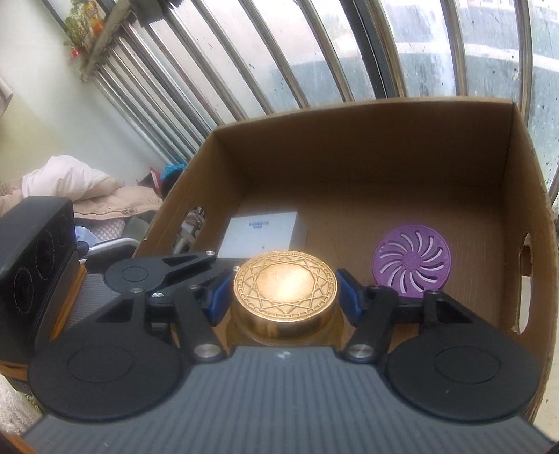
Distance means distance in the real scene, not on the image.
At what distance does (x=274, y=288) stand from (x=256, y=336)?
23 millimetres

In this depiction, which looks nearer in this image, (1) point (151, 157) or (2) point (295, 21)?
(2) point (295, 21)

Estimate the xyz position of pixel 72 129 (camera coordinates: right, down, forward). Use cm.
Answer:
(-121.9, -49.0, 110.6)

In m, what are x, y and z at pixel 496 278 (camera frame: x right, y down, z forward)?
(0.225, 0.068, 0.196)

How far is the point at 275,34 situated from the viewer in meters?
0.496

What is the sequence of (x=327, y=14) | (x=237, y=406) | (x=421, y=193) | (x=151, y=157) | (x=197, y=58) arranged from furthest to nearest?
1. (x=151, y=157)
2. (x=197, y=58)
3. (x=327, y=14)
4. (x=421, y=193)
5. (x=237, y=406)

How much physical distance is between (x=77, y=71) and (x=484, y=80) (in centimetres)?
191.5

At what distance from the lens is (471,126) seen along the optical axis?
0.683 ft

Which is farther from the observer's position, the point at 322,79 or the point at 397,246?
the point at 322,79

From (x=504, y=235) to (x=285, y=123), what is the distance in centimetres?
30.1

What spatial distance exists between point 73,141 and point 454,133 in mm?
1686

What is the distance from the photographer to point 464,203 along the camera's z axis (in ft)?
0.846

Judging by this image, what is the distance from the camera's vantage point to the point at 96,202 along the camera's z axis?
2.147ft

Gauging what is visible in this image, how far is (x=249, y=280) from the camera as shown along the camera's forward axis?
11.7 centimetres

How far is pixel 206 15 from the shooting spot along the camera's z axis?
499 mm

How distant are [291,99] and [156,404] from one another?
71.1 cm

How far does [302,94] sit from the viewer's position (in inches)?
23.79

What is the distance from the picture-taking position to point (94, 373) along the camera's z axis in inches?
1.57

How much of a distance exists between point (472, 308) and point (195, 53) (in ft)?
2.727

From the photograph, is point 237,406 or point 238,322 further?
point 238,322

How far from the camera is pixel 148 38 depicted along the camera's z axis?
67.3cm

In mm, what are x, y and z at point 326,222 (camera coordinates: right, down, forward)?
(60, 13, 340)

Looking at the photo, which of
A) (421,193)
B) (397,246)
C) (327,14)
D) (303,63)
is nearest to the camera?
(397,246)
